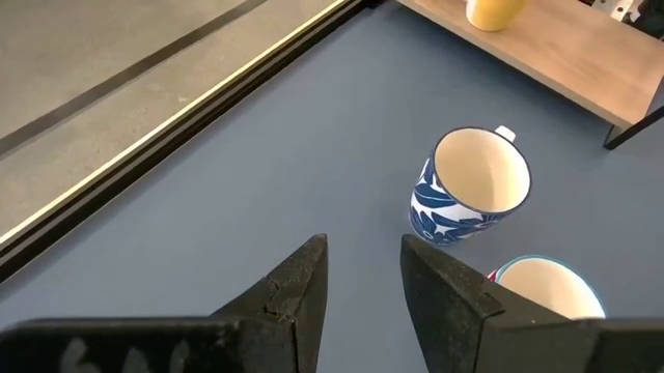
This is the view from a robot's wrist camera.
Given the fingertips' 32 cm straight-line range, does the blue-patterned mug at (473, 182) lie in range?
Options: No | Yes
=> Yes
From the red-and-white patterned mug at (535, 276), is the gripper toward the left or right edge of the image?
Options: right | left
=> left
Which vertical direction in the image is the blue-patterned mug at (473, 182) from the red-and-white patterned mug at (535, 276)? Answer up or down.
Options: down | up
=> up
